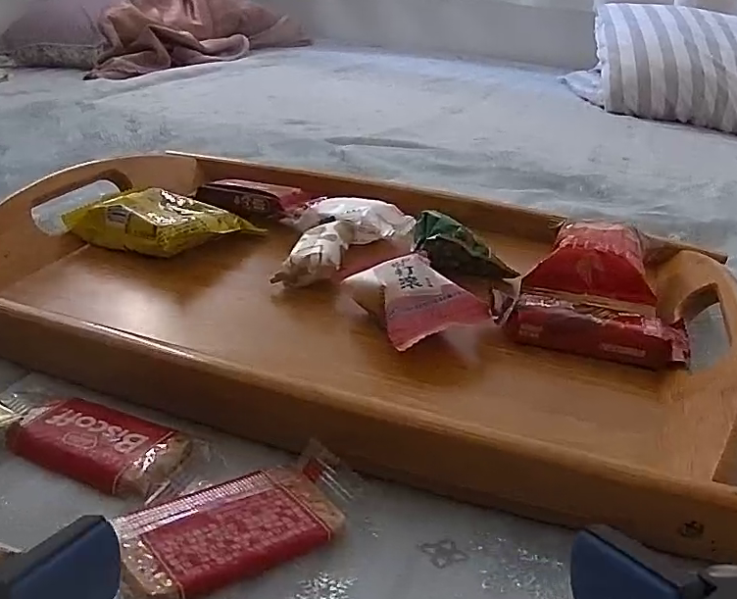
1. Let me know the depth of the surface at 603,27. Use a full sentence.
The surface at 603,27 is at a depth of 1.227 metres.
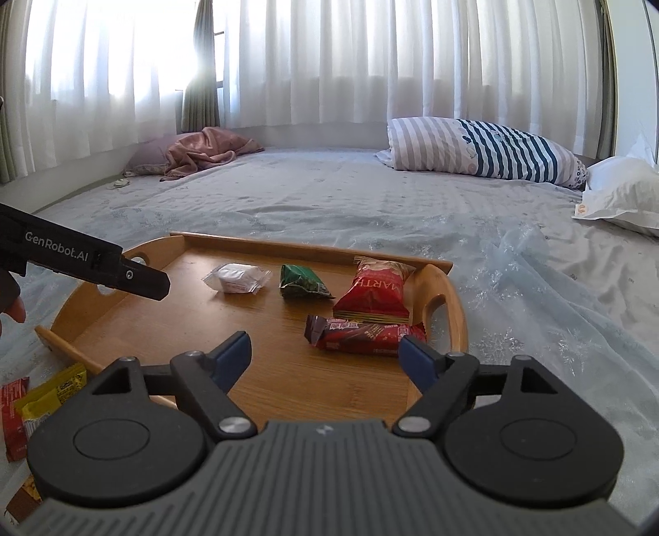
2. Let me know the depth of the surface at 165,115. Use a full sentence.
The surface at 165,115 is at a depth of 1.287 metres.
